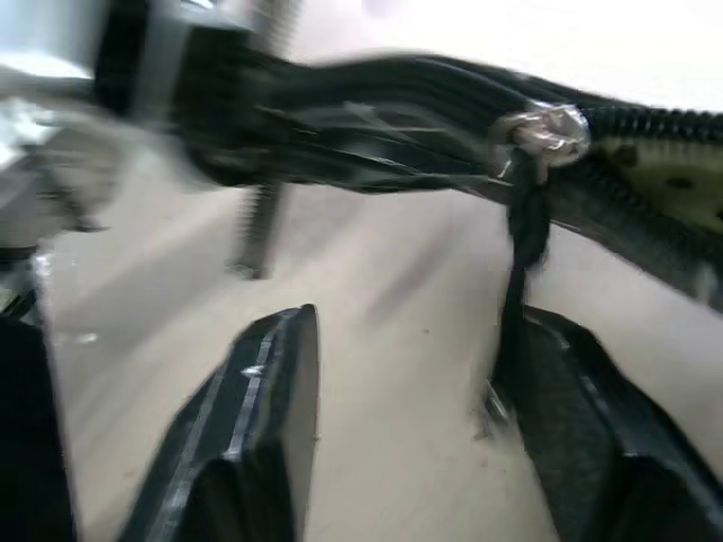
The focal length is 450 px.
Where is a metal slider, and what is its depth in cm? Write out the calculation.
Pixel: (546, 134)
Edges: (529, 109), (563, 165)
Size in the image = √((563 − 529)² + (165 − 109)²) = 66 px
True size ≈ 1.2 cm
Depth = focal length × true size / size in the image = 450 × 1.2 / 66 = 8.2 cm
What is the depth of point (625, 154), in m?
0.075
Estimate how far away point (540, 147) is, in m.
0.080
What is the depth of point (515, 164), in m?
0.086
